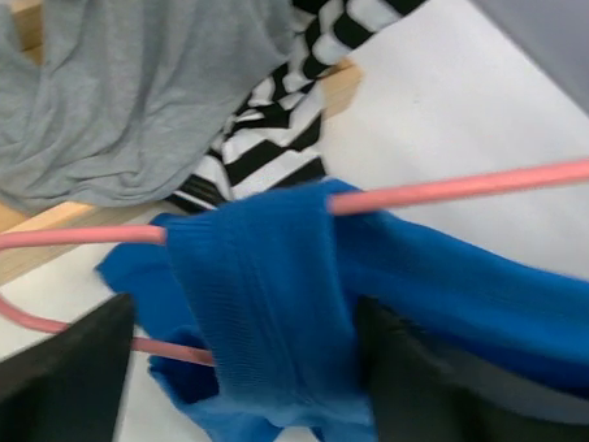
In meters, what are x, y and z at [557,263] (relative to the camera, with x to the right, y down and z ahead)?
(0.262, 0.043, 0.525)

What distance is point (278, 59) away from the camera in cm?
39.2

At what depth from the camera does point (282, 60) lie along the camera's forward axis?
39.4cm

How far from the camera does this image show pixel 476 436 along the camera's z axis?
7.5 cm

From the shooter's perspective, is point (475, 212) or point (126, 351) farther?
point (475, 212)

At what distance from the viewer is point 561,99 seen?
0.639 meters

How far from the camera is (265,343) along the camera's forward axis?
13.3cm

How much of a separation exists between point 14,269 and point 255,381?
0.332 m

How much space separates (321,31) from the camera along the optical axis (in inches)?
14.45

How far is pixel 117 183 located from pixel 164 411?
0.184 meters

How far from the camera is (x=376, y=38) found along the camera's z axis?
622 millimetres

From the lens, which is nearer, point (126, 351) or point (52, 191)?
point (126, 351)

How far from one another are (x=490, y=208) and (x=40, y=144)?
43.8 cm

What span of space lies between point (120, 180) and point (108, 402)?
1.002ft

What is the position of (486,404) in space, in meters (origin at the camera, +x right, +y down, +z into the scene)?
(0.028, 0.027, 0.074)

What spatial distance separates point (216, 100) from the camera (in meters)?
0.426

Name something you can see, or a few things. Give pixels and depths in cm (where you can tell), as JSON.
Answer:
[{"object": "blue strap", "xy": [267, 307], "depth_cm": 12.6}, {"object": "pink hanger", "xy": [488, 183]}]
